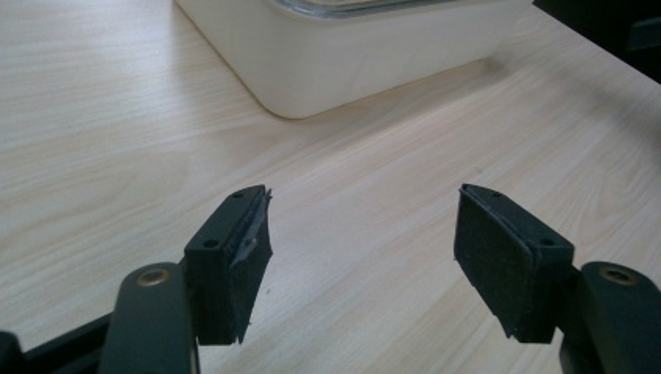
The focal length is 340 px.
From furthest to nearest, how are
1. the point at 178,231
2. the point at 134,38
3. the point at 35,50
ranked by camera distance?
the point at 134,38, the point at 35,50, the point at 178,231

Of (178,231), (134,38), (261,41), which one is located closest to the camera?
(178,231)

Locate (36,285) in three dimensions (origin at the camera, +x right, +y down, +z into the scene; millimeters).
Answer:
(-122, 41, 140)

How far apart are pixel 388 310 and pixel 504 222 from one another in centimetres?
10.8

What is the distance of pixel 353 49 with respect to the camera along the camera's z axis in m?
0.20

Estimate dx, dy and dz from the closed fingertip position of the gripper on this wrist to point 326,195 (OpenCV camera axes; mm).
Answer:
(-12, -3, 90)

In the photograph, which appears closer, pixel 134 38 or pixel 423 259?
pixel 423 259

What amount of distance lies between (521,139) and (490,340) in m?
0.18

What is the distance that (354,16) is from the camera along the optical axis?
0.17 m

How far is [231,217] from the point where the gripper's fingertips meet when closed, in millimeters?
46

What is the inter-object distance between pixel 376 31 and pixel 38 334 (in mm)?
216

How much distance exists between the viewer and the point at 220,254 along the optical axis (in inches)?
2.67

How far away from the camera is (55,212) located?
0.519 feet

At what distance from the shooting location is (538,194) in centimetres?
25.2

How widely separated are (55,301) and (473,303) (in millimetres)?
198

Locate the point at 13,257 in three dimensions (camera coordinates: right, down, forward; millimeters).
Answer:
(-136, 30, 144)

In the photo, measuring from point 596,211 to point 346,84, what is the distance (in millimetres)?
213

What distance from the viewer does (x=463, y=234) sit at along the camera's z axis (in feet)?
0.32

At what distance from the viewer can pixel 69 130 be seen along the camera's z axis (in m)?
0.19

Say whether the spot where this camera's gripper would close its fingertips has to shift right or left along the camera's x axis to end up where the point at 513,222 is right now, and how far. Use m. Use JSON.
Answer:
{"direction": "right", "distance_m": 0.032}

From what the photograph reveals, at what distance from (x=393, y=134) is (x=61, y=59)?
22.5cm

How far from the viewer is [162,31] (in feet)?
0.83

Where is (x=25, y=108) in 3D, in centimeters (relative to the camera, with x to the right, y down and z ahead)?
(-17.0, -4.4, 18.7)

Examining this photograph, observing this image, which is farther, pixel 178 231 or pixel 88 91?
pixel 88 91

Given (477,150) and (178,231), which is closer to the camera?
(178,231)

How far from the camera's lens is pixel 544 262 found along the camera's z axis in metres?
0.07

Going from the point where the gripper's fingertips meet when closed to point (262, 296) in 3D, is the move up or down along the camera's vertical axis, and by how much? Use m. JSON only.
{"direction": "down", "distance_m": 0.044}
